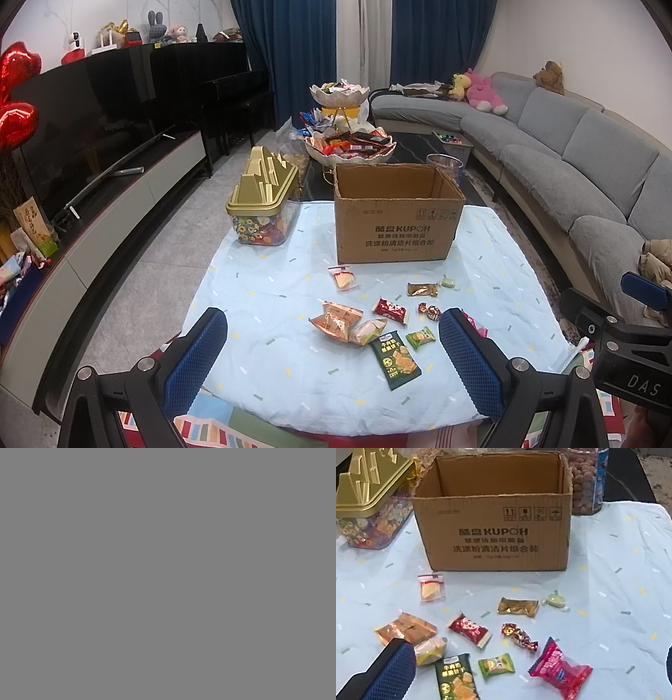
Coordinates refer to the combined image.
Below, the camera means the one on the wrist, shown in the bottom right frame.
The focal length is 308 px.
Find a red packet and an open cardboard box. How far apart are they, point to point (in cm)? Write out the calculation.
Red packet: at (469, 630), depth ≈ 40.7 cm
Open cardboard box: at (495, 515), depth ≈ 43.3 cm
Offset across the image ≈ 16.3 cm
Depth offset = 43.3 - 40.7 = 2.6 cm
Straight-line distance = √(offset across the image² + depth offset²) = √(16.3² + 2.6²) = 16.5 cm
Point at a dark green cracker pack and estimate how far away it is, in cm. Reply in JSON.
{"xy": [459, 687], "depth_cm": 34.9}
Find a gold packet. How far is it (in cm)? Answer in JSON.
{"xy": [518, 606], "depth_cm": 45.1}
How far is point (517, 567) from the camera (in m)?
0.51
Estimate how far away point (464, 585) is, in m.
0.49
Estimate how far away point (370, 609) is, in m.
0.45
